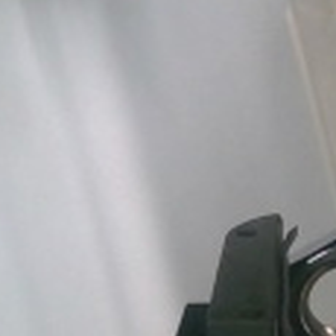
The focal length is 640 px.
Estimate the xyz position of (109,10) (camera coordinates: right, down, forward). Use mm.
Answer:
(-35, -101, 436)

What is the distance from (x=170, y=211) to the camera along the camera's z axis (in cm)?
41.0

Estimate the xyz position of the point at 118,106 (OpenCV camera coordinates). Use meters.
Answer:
(-0.029, -0.038, 0.425)

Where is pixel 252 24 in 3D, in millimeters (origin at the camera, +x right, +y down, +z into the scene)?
(57, -94, 426)

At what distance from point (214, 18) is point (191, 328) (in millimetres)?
365

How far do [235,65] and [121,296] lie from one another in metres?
0.165

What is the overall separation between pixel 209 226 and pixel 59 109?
0.120 meters

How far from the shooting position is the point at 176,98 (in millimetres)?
422

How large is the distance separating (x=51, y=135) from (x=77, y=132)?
1.6 centimetres

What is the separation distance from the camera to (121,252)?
408mm

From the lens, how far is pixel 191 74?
1.392 ft

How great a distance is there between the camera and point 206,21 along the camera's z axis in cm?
42.9

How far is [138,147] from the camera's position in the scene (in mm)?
419

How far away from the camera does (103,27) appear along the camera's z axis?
434 mm

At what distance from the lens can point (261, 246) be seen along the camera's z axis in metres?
0.094

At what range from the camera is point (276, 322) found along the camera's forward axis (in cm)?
7.6
